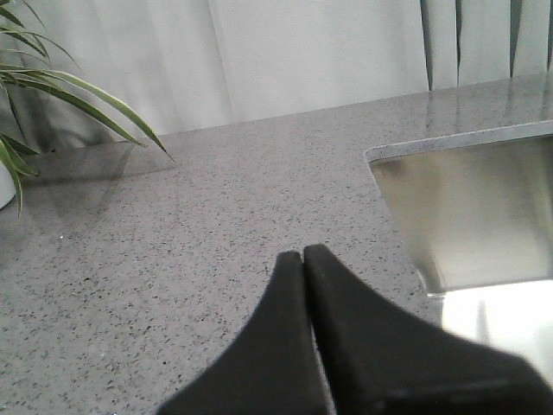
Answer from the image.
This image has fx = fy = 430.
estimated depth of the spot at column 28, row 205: 49 centimetres
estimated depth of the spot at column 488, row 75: 60 centimetres
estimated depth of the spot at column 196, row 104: 66 centimetres
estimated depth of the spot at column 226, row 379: 6 centimetres
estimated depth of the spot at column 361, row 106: 58 centimetres
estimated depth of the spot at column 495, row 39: 58 centimetres
